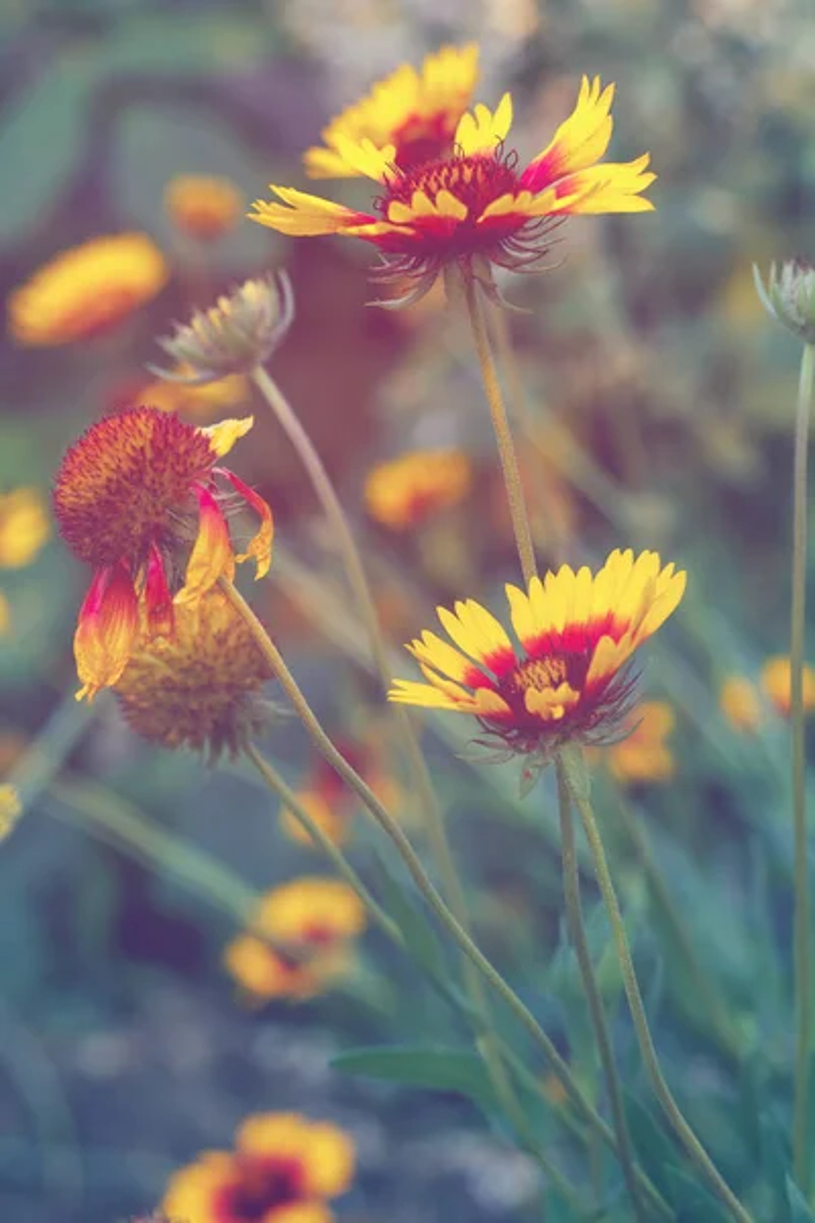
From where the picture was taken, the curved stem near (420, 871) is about 377 millimeters away.
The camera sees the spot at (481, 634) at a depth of 391 millimeters.
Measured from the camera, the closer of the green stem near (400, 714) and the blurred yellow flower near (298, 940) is the green stem.
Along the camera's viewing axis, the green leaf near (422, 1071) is 438 millimeters out.
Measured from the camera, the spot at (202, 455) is 398 millimeters away.
